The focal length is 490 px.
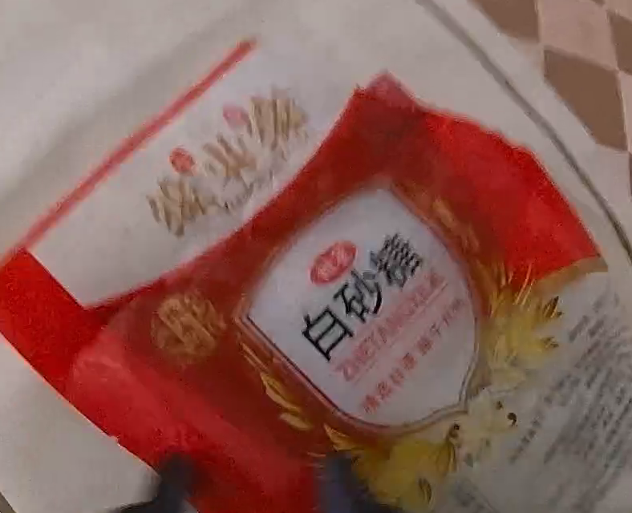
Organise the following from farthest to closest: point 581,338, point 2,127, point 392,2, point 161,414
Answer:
point 392,2, point 581,338, point 2,127, point 161,414

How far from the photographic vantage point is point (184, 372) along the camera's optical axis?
0.116 meters

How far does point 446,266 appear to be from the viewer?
14.6 cm

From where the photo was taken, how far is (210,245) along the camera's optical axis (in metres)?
0.135

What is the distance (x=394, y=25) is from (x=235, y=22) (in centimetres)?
6.4

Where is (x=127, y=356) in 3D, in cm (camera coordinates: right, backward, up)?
(-4.7, -11.3, -2.5)

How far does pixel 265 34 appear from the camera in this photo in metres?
0.164

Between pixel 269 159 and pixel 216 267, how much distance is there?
0.129 ft

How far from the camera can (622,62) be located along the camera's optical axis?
0.229m

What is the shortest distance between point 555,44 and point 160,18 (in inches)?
7.40

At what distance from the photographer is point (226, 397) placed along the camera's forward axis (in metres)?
0.118

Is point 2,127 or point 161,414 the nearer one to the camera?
point 161,414

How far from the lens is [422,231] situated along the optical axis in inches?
5.77

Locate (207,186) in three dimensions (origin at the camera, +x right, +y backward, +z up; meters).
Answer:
(-0.032, -0.142, 0.021)

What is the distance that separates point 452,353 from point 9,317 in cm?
13.2

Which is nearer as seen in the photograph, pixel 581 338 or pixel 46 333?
pixel 46 333

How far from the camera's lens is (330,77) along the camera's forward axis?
0.543ft

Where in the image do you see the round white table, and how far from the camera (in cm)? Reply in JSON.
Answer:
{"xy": [25, 33], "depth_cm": 14.3}
